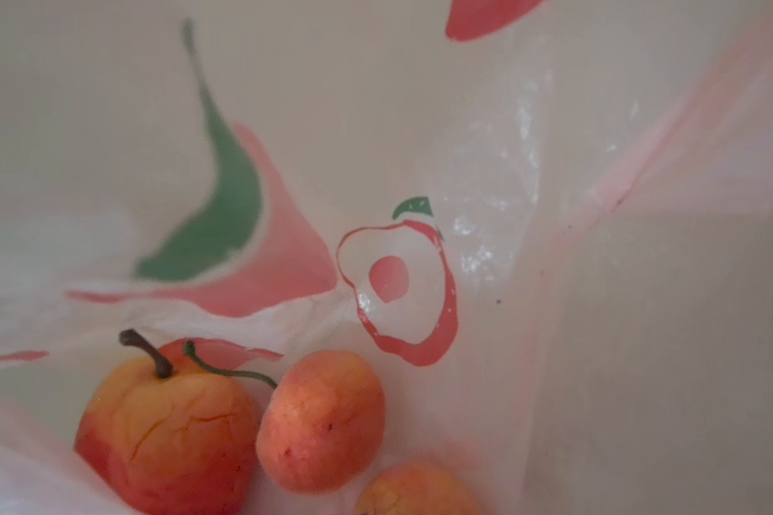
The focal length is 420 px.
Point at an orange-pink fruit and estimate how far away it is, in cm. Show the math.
Position in the image: (321, 397)
Opposite edges: (268, 404), (381, 442)
Size in the image = √((381 - 268)² + (442 - 404)²) = 119 px
Physical size ≈ 4.0 cm
Distance from the camera = focal length · physical size / size in the image = 420 · 4.0 / 119 = 14.1 cm
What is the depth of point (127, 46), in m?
0.229
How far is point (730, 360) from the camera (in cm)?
13.0
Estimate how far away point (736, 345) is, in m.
0.131
